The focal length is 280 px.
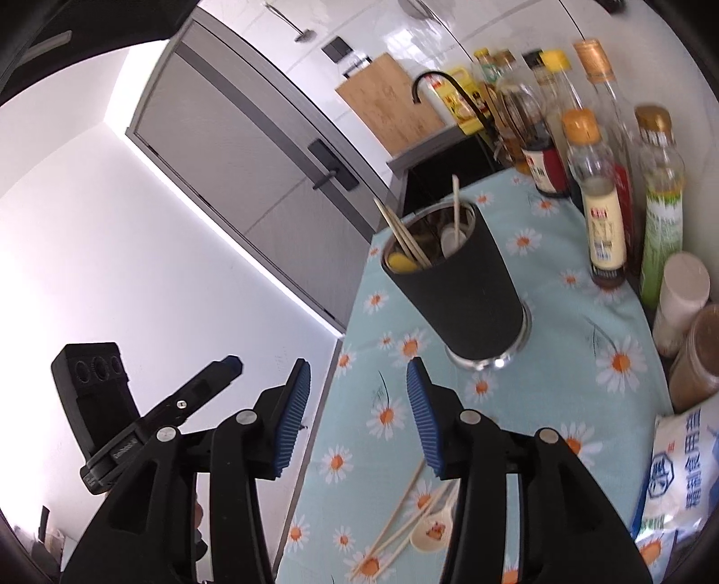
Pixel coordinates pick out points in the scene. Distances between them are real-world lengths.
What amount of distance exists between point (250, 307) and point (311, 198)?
742 millimetres

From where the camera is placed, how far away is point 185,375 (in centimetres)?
114.5

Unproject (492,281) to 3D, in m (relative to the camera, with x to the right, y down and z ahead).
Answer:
(0.123, -0.015, 0.229)

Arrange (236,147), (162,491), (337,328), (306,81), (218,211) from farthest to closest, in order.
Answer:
(337,328) → (218,211) → (236,147) → (306,81) → (162,491)

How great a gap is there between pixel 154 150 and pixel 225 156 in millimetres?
548

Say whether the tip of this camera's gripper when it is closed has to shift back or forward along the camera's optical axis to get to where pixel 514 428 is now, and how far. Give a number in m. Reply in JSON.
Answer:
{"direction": "forward", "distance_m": 0.092}

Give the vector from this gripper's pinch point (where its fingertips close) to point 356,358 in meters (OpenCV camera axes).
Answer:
(-0.002, 0.066, 0.334)

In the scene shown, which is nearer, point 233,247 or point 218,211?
point 218,211

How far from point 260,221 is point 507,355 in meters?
1.430

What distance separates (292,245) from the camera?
151.9 cm

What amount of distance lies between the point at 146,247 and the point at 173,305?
1.171ft

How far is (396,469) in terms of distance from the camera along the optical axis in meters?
0.277

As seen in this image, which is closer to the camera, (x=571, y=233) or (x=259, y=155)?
(x=571, y=233)

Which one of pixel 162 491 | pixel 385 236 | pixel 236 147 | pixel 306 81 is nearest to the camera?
pixel 162 491

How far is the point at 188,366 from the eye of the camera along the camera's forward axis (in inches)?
46.07

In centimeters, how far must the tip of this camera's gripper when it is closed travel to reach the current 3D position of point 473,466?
7.8

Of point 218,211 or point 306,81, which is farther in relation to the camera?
point 218,211

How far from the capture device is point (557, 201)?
0.356 meters

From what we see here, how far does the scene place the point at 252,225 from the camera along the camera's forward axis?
1.449 metres

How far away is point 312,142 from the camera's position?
41.10 inches

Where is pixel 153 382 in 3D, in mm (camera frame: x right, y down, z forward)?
(-953, 398, 992)

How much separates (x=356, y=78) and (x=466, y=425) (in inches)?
43.35

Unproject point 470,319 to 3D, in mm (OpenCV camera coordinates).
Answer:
(108, 20, 247)

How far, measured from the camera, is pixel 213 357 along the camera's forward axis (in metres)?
1.293

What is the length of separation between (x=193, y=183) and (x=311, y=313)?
3.824 ft

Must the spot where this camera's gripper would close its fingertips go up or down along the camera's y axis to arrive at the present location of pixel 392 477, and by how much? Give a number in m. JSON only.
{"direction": "down", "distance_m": 0.173}

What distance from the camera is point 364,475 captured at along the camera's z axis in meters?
0.296
